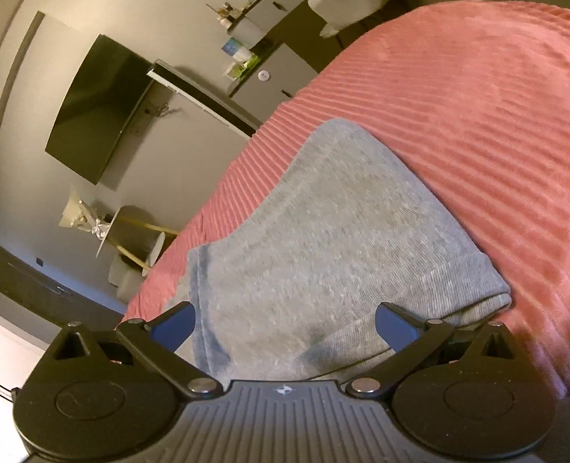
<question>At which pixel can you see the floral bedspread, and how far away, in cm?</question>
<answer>No floral bedspread in this image.</answer>
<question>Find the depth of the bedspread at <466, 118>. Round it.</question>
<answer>19 cm.</answer>
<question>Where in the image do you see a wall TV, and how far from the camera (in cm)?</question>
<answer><95, 107>, 139 cm</answer>
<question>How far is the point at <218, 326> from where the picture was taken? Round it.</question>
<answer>30 cm.</answer>
